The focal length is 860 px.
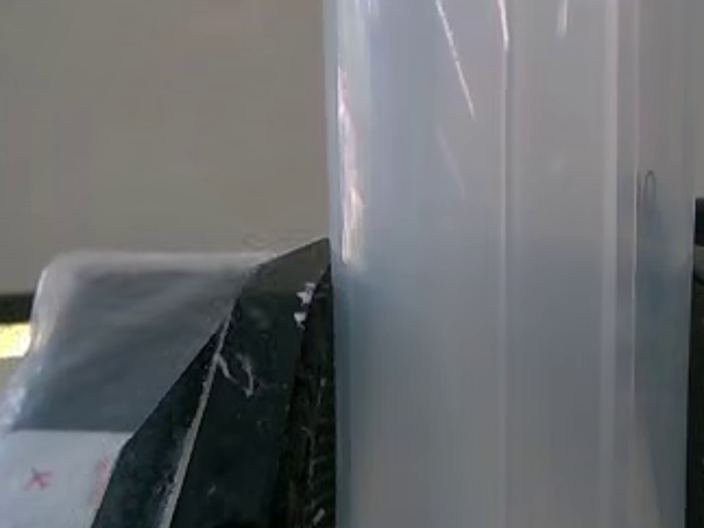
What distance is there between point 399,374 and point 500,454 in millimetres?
12

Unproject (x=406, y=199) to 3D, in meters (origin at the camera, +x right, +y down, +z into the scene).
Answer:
(0.005, -0.006, 0.079)

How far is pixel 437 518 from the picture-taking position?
3.23 inches

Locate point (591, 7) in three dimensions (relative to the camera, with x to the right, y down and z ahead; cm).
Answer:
(2.1, -2.2, 7.1)

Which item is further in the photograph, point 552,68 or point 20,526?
point 20,526

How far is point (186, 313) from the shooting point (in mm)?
441

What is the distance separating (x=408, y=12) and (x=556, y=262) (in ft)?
0.085

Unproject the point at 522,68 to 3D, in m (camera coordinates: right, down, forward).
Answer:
(0.015, -0.017, 0.072)

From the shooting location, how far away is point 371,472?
86 mm

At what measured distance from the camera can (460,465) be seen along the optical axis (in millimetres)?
80

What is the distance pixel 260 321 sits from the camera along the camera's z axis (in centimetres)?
7.8

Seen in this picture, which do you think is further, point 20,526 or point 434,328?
point 20,526

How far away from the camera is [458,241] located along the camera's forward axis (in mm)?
76

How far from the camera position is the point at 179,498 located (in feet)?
0.207

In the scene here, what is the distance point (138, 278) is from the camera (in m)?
0.470

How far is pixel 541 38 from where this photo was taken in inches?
2.81

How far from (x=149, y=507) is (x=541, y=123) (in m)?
0.043

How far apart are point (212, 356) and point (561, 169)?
0.034 m

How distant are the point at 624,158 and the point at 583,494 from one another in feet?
0.101
